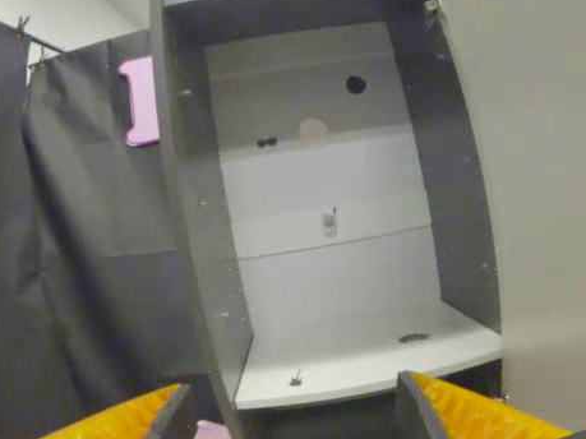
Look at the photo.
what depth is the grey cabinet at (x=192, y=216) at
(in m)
0.467 m from the camera.
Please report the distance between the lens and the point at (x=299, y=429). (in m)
That's 0.687 m.
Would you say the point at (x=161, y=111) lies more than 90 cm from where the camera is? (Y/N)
N
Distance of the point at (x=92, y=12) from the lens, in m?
2.217 m, roughly.
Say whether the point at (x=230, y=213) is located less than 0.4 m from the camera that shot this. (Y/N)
N
